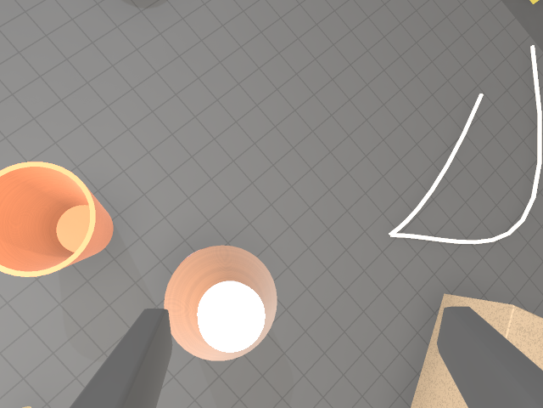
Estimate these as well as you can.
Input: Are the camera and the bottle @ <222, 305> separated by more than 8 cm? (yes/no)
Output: Yes.
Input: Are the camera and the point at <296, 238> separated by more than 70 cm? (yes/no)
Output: No.
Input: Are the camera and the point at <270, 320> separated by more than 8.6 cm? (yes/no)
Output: Yes.
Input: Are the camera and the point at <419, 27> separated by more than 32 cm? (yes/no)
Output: Yes.
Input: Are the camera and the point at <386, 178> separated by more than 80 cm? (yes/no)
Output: No.
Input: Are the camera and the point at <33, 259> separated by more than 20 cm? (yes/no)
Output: Yes.
